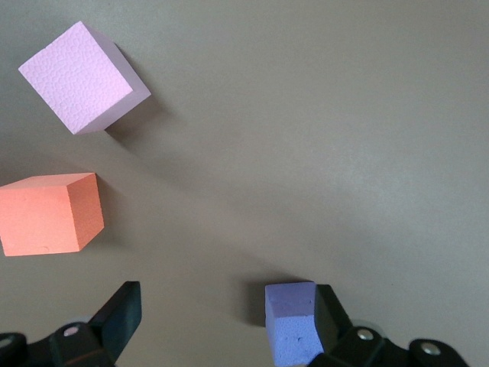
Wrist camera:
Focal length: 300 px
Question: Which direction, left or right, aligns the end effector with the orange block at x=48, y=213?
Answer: left

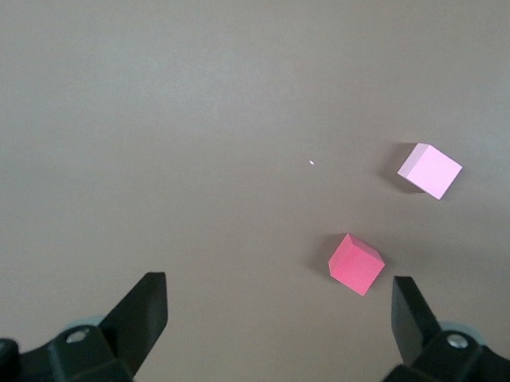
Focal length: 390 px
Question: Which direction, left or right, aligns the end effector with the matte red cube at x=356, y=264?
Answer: right

